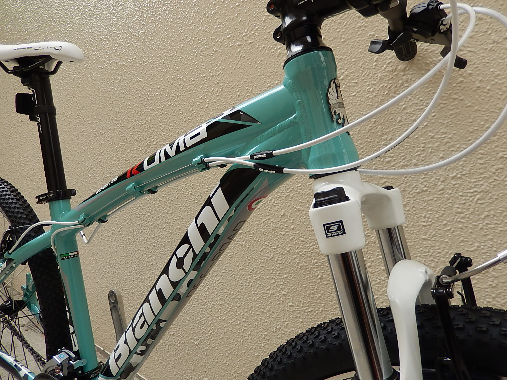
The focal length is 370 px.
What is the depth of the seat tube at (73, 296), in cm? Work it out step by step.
Edges: (61, 200), (86, 371)
Real span ≈ 31.6 cm
Span in pixels = √((86 - 61)² + (371 - 200)²) = 173 px
Depth = focal length · real span / span in pixels = 370 · 31.6 / 173 = 67.6 cm
